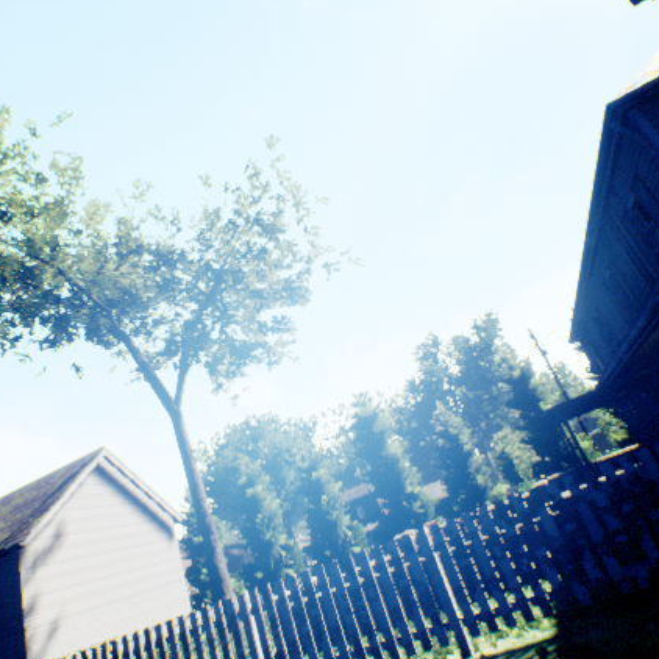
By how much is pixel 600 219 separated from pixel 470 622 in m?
11.6

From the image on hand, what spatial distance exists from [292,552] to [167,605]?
1217 cm

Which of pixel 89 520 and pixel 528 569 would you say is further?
pixel 89 520

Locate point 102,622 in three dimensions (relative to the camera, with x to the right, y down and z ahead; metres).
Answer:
(-10.79, 13.87, 23.98)

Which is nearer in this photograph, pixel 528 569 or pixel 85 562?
pixel 528 569

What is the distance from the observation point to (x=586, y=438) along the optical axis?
105ft

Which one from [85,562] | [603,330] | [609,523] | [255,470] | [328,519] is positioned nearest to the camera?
[609,523]

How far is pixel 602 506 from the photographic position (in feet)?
18.1

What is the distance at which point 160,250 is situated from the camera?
23.1 meters

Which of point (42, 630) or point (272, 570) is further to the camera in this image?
point (272, 570)

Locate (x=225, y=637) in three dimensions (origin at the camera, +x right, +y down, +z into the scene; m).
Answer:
(-1.40, 4.14, 6.80)

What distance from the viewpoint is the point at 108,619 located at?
24.3m

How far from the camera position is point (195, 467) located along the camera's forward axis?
19.6 meters

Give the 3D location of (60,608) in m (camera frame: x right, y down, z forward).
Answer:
(-12.00, 12.39, 22.47)

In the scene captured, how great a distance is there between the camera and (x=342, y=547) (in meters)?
35.8

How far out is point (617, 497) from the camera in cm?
547

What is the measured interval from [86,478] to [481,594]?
26.1m

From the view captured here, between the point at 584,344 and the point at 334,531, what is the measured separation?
71.0 ft

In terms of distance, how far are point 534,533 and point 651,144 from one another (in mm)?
7624

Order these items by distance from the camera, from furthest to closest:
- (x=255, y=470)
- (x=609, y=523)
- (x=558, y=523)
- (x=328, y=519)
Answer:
(x=255, y=470), (x=328, y=519), (x=558, y=523), (x=609, y=523)

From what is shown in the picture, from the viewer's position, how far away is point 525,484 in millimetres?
48790

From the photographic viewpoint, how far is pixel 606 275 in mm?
16013

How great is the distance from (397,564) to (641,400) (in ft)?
58.5
